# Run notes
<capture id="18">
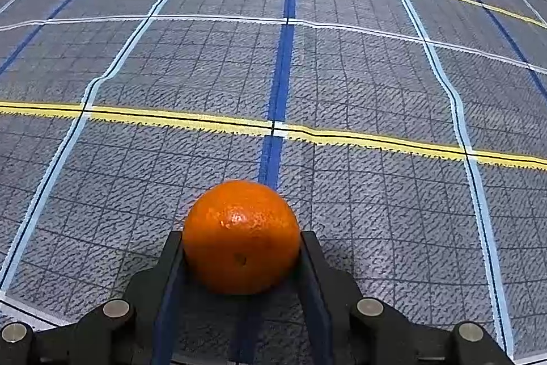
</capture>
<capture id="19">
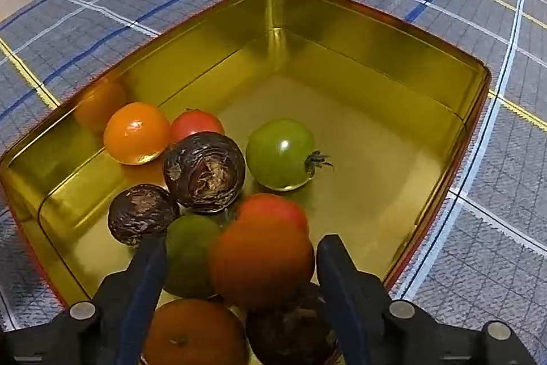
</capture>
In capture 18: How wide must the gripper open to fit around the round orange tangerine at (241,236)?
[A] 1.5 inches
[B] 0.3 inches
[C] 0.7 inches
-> [A] 1.5 inches
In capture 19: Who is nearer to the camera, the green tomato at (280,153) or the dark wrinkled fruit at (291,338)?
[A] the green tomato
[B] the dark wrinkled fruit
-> [B] the dark wrinkled fruit
